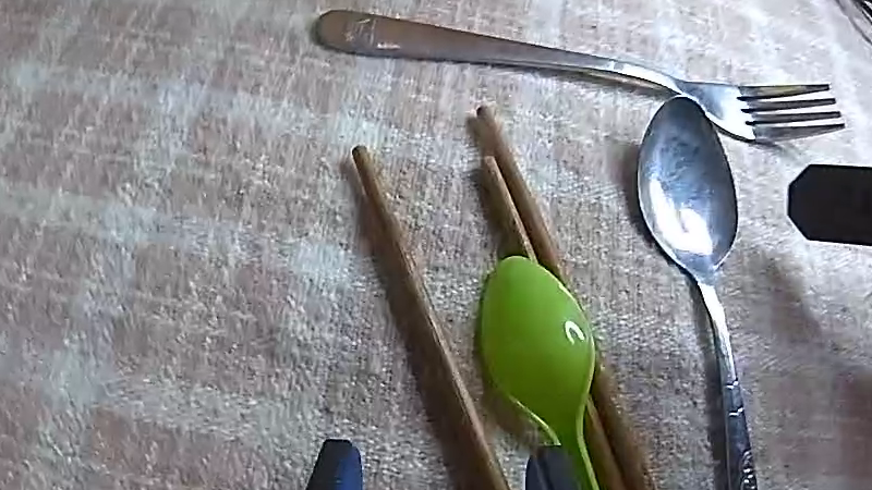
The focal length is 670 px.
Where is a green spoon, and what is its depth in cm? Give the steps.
Position in the image: (534, 335)
Endpoints: (496, 389), (589, 383)
Apparent span = sqrt((589 - 496)^2 + (389 - 383)^2) = 93 px
Real span: about 2.1 cm
Depth = focal length * real span / apparent span = 670 * 2.1 / 93 = 15.1 cm
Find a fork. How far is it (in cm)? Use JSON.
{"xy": [789, 109], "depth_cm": 20.7}
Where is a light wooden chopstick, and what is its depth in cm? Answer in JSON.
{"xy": [638, 478], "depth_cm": 14.5}
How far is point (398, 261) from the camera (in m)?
0.158
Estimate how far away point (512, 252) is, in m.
0.166
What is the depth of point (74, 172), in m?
0.148
